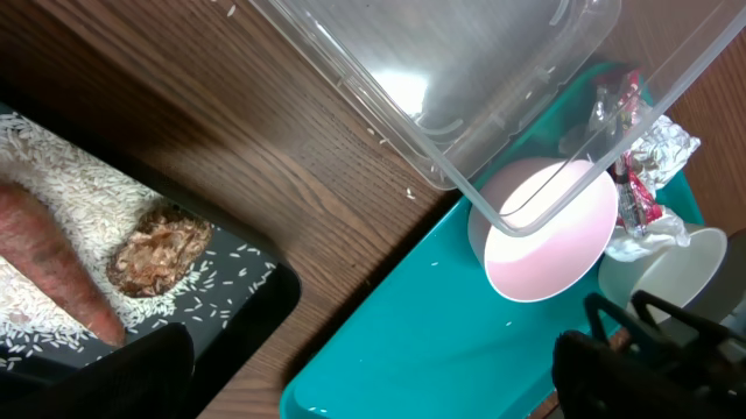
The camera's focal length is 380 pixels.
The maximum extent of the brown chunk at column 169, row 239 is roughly 6.3 centimetres.
